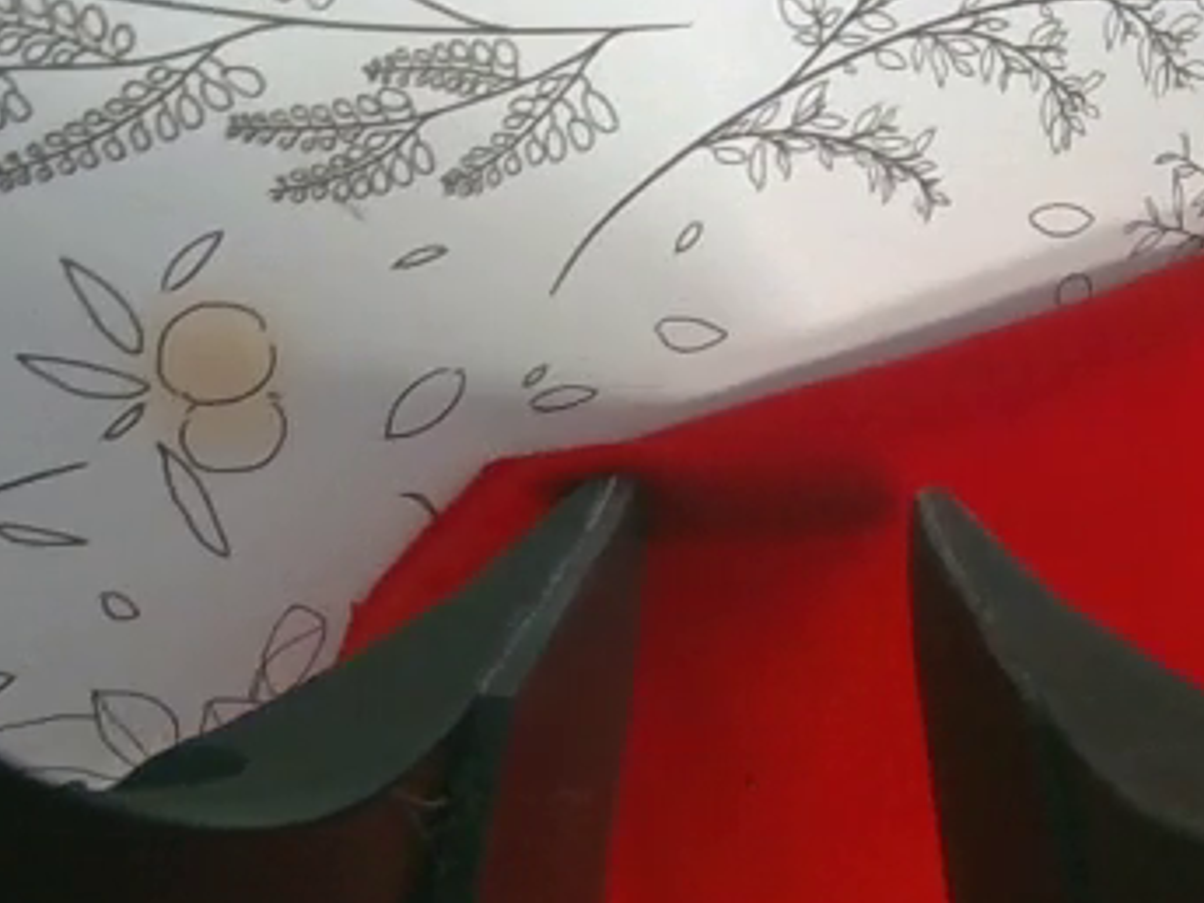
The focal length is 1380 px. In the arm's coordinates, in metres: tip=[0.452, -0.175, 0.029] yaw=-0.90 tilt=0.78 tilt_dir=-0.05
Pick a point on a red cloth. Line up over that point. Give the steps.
Red cloth: at (1202, 446)
Going straight down, the gripper lands at: (737, 494)
Error right in the image ≈ 0.073 m
Error up in the image ≈ -0.009 m (as if seen from straight overhead; perspective puts the point's pixel above the landing spot)
Image right, in the arm's axes = (cos(yaw), sin(yaw)) = (cos(-0.90), sin(-0.90)) = (0.622, -0.783)
Image up, in the arm's axes = (-sin(yaw), cos(yaw)) = (0.783, 0.622)
Move = error right * image right + error up * image up = 0.073 * (0.622, -0.783) + (-0.009) * (0.783, 0.622) = (0.038, -0.063) m
New position = tip + move = (0.452, -0.175) + (0.038, -0.063) = (0.490, -0.238) m
Distance to move = sqrt(0.038^2 + (-0.063)^2) = 0.074 m
Lined up before the move (within 0.02 m)? 0.074 >= 0.02, so no
